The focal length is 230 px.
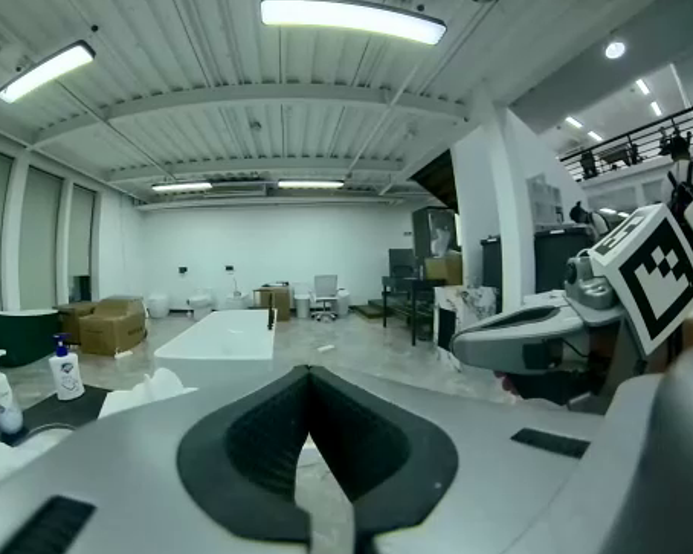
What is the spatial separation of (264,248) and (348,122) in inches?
127.63

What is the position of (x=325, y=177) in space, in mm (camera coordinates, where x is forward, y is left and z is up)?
(4307, 368, 1958)

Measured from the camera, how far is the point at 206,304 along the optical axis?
4296 millimetres

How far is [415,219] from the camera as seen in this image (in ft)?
13.721

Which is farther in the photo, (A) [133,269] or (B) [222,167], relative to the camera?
(A) [133,269]

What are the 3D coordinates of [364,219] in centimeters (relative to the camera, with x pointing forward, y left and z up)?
(541.3, -43.5, 136.7)

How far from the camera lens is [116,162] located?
2.422m

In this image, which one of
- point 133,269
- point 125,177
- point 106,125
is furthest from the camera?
point 133,269

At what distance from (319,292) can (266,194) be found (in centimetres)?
238.8

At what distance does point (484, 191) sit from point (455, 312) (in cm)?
172.3

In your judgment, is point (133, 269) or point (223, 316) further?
point (133, 269)

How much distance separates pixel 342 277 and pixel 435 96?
397.4cm

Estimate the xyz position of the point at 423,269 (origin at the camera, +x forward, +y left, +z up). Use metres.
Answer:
(3.607, -1.201, 0.109)

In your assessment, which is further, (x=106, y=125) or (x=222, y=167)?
(x=222, y=167)

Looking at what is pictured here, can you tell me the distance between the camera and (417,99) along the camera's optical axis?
2132 mm

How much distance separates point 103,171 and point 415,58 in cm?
502.2

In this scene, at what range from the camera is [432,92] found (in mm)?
2084

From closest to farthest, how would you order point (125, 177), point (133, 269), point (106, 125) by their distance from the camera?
point (106, 125) < point (125, 177) < point (133, 269)

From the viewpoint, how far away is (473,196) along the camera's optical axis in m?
2.884

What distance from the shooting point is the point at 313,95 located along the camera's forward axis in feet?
6.110

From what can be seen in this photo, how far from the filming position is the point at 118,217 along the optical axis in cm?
323.0

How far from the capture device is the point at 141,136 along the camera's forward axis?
203.3 cm

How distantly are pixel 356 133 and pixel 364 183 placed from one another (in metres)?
1.970
